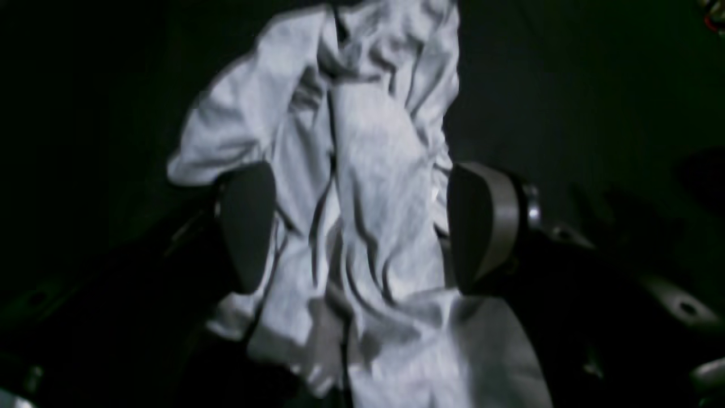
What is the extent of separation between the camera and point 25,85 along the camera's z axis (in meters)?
0.265

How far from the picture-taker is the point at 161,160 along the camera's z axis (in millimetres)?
263

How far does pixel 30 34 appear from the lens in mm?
285

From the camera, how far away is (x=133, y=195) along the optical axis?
250 millimetres

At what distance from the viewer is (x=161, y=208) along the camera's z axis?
24.8 cm

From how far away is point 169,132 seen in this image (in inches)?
10.77

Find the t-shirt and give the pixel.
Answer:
[369,187]

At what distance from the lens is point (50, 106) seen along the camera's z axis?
0.263 m

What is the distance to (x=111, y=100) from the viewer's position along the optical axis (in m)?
0.275
